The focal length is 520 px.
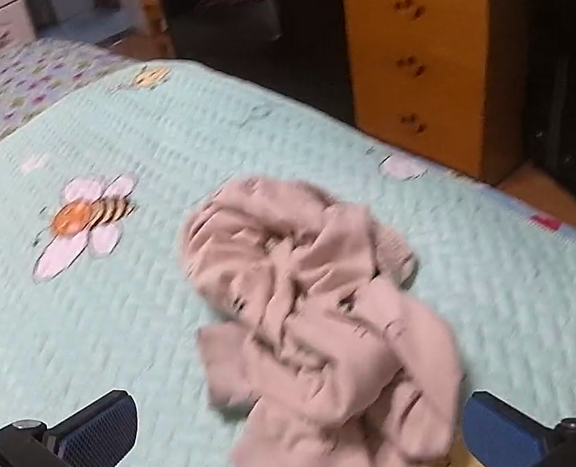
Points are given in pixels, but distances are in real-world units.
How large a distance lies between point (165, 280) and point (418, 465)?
0.28 metres

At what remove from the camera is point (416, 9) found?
113.2 cm

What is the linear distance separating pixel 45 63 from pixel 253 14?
2.195 feet

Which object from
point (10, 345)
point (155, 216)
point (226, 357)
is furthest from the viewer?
point (155, 216)

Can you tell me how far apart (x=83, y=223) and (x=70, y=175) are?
0.13 meters

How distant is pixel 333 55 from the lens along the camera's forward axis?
4.726 feet

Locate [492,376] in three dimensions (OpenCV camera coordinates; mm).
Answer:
(134, 92, 310)

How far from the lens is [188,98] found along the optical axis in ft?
2.44

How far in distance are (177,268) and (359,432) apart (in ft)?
0.78

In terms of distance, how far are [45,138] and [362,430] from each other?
0.70 metres

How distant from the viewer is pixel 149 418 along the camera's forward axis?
0.34 metres

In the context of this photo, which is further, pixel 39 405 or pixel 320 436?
pixel 39 405

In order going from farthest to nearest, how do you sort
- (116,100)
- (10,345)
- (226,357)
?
(116,100) → (10,345) → (226,357)

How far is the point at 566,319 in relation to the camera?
0.33 meters

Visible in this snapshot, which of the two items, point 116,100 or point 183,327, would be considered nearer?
point 183,327

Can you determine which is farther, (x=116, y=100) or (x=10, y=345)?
(x=116, y=100)

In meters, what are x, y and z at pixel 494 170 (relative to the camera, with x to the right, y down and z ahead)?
(0.523, -0.165, 1.229)

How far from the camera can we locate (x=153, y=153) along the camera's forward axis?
0.64 meters

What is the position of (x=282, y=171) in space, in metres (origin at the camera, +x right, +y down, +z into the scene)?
(-0.006, -0.066, 0.541)

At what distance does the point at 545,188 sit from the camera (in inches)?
46.96

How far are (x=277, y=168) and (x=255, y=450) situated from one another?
0.32 metres

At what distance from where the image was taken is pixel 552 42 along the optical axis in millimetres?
1007

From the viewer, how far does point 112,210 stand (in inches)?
21.95
